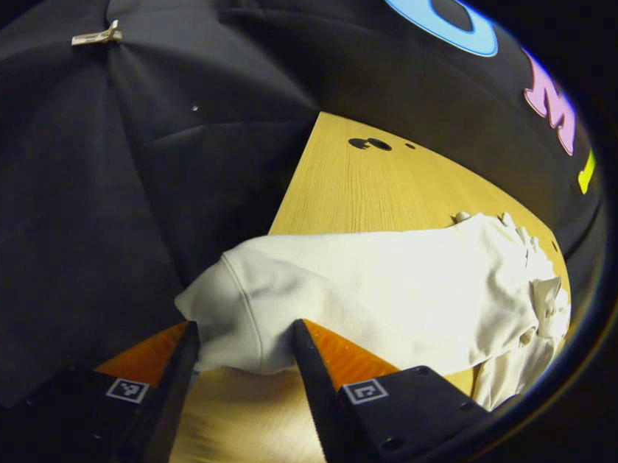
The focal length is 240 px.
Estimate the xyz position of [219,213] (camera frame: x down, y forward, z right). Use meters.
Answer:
(-0.053, 0.552, -0.219)

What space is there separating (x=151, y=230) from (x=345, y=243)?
414mm

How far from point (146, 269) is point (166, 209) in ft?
0.543

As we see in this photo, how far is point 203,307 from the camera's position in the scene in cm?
13.5

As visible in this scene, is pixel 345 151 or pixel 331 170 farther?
pixel 345 151

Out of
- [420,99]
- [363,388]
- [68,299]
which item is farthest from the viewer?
[420,99]

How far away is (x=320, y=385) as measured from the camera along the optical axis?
0.083 m

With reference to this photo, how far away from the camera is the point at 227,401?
0.106 meters

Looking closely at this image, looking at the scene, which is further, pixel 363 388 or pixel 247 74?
pixel 247 74

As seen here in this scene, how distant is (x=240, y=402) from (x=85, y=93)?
0.462 meters

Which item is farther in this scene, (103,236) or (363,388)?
(103,236)

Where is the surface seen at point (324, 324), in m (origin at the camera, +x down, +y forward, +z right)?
(0.072, 0.150, 0.014)

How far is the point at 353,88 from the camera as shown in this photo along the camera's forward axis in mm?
453

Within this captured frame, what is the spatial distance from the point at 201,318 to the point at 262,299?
0.044m

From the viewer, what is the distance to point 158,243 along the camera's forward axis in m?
0.447

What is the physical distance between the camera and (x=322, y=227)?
0.237m

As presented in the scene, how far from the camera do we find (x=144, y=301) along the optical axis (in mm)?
440

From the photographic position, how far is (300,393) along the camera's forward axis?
0.123 m

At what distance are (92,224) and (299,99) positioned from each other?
0.538 meters

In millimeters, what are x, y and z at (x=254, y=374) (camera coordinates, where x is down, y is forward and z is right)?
(106, 125, -29)

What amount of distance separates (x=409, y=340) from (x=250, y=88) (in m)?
0.529

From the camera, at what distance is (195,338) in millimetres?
114

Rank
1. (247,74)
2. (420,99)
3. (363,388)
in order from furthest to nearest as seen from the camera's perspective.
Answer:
(420,99)
(247,74)
(363,388)
